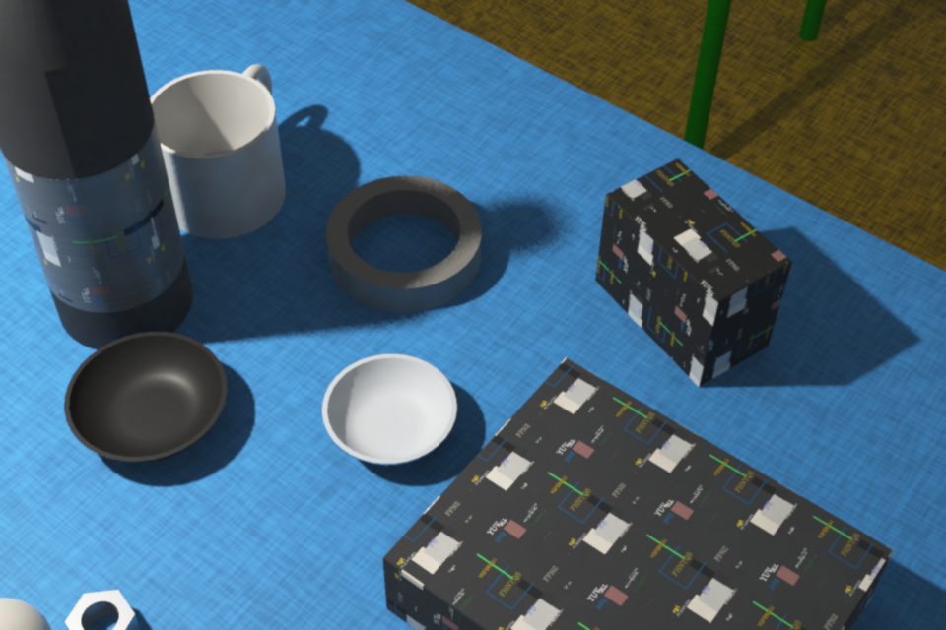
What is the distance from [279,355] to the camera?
2.881 feet

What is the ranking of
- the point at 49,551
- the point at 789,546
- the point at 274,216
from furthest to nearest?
the point at 274,216 → the point at 49,551 → the point at 789,546

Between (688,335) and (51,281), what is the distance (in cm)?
39.4

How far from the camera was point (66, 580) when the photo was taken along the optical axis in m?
0.77

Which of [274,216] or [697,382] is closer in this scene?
[697,382]

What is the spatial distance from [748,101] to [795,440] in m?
1.23

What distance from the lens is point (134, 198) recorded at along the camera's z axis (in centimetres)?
79.1

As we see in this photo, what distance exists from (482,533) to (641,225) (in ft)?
0.74

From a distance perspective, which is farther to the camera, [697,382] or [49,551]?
[697,382]

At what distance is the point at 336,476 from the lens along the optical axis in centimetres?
82.0

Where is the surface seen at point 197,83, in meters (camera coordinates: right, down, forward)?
(-0.189, -0.159, 0.941)

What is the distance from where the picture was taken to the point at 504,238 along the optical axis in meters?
0.95

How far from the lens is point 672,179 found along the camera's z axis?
866 millimetres

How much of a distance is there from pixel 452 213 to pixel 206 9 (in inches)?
12.49

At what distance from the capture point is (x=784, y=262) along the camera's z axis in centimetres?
82.2

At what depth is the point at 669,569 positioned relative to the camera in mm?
717

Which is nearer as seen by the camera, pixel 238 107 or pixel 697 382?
pixel 697 382

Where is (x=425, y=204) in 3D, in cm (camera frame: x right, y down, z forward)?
(-3.3, -7.7, 94.9)

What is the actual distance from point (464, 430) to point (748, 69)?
4.400ft

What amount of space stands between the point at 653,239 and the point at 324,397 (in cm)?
22.2

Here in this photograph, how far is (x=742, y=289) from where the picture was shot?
31.85 inches

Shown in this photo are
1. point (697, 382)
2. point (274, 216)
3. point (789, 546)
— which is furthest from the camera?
point (274, 216)

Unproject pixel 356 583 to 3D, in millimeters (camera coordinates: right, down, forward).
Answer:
(-66, 152, 775)
